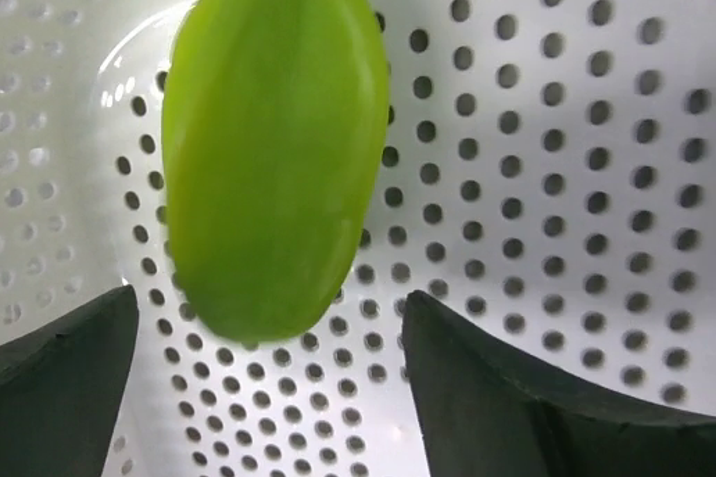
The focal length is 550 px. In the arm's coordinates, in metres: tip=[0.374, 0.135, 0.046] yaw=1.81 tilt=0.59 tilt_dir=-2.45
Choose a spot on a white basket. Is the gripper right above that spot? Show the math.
White basket: at (2, 40)
Going straight down, the gripper lands at: (266, 303)
Error right in the picture ≈ -0.068 m
Error up in the picture ≈ 0.068 m
Picture right, in the arm's axes = (cos(yaw), sin(yaw)) = (cos(1.81), sin(1.81)) = (-0.237, 0.972)
Picture up, in the arm's axes = (-sin(yaw), cos(yaw)) = (-0.972, -0.237)
Move = error right × picture right + error up × picture up = -0.068 × (-0.237, 0.972) + 0.068 × (-0.972, -0.237) = (-0.050, -0.082) m
Goal = tip + move = (0.374, 0.135) + (-0.050, -0.082) = (0.324, 0.053) m
Length of the move = √((-0.050)² + (-0.082)²) = 0.096 m
Lined up (within 0.02 m)? 0.096 ≥ 0.02, so no
